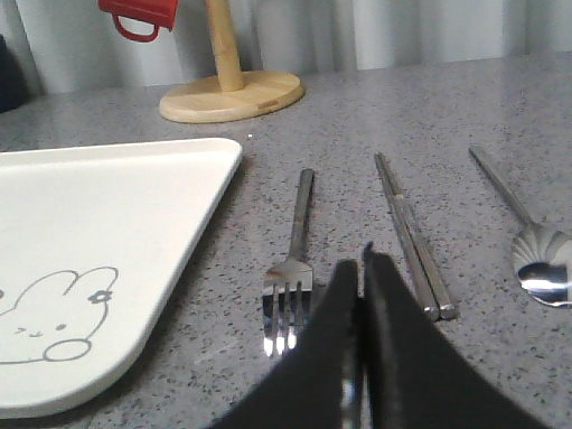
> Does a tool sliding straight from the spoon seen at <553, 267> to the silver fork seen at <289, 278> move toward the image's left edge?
yes
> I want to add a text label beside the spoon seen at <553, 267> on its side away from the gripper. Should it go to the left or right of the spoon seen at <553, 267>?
right
